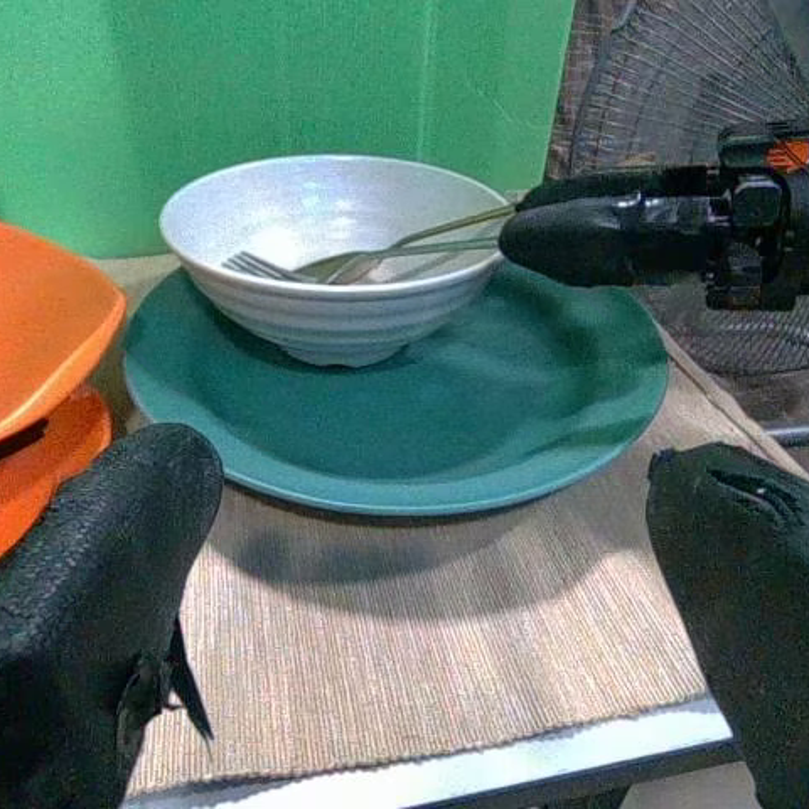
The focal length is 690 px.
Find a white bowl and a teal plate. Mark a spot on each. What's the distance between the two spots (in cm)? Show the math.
White bowl: at (292, 211), depth ~ 35.0 cm
Teal plate: at (491, 413), depth ~ 28.1 cm
Difference across the image ~ 13.6 cm
Depth difference = 35.0 - 28.1 = 6.9 cm
Straight-line distance = sqrt(difference across the image**2 + depth difference**2) = sqrt(13.6**2 + 6.9**2) = 15.3 cm
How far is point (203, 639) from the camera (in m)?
0.20
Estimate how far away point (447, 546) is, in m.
0.23
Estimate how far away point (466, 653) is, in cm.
20.1
